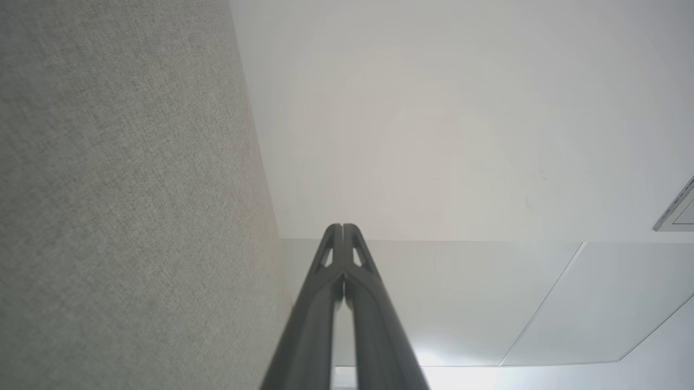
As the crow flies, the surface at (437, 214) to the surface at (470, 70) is 30.4cm.
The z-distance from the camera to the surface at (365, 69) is 44.1cm.
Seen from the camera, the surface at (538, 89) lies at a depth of 43.9cm.
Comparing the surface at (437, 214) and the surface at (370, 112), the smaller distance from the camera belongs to the surface at (370, 112).
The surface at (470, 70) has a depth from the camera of 43.4cm.
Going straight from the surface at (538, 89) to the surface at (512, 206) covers 24.6cm.
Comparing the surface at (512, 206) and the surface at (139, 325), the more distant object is the surface at (512, 206).
